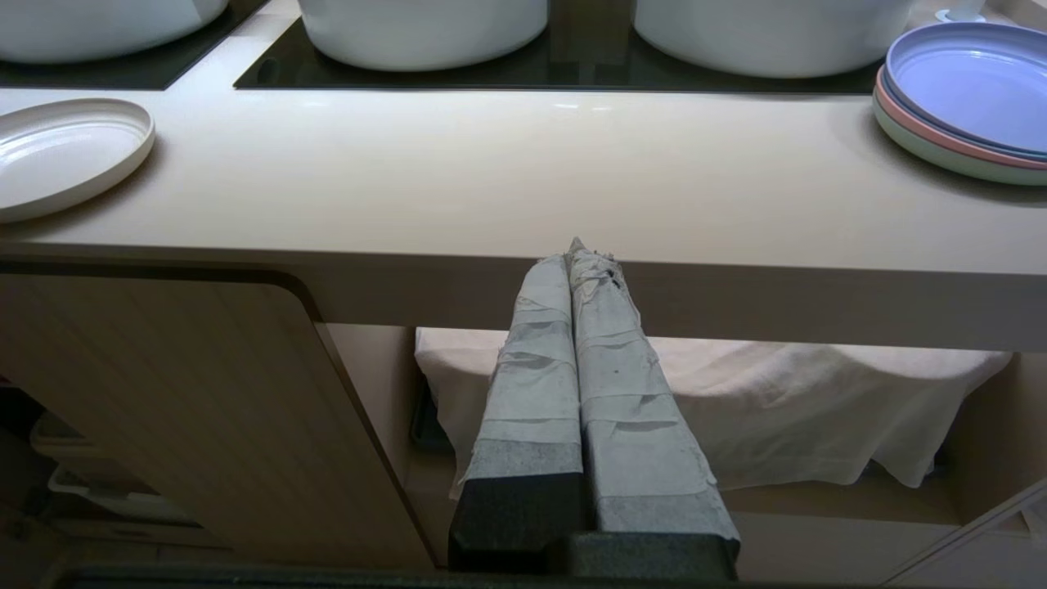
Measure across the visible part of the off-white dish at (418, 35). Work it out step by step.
Physical size: about 27.6 cm
Edges: (308, 35), (537, 35)
Size in the image = 537 - 308 = 229 px
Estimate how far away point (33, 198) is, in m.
0.453
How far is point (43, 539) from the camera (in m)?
1.056
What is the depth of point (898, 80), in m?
0.491
